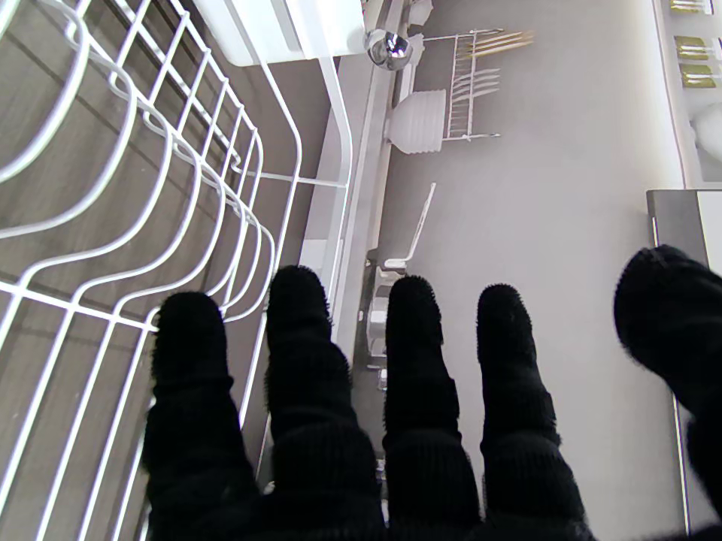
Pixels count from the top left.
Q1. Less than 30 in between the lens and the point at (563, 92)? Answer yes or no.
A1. Yes.

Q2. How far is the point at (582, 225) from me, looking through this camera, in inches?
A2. 20.3 in.

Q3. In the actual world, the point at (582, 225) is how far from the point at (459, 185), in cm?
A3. 17.7 cm.

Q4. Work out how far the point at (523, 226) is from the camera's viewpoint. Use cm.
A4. 53.8 cm.

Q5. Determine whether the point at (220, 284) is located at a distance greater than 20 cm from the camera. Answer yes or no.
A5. Yes.

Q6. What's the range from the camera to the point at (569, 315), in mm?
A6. 471 mm.

